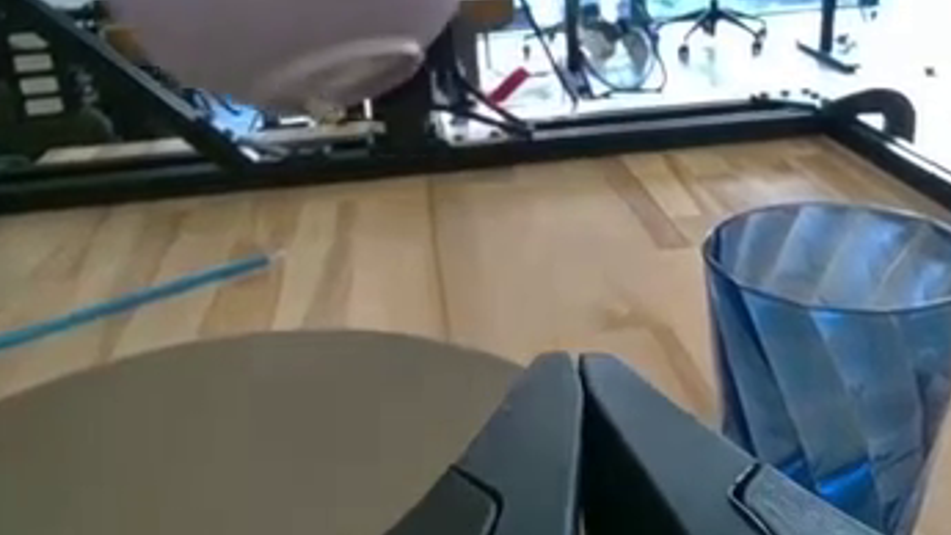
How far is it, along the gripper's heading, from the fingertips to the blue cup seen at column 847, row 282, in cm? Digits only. 19.5
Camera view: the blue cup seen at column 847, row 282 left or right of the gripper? right
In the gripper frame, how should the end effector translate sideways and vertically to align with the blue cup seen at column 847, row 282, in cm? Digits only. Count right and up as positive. 10.8, -6.6
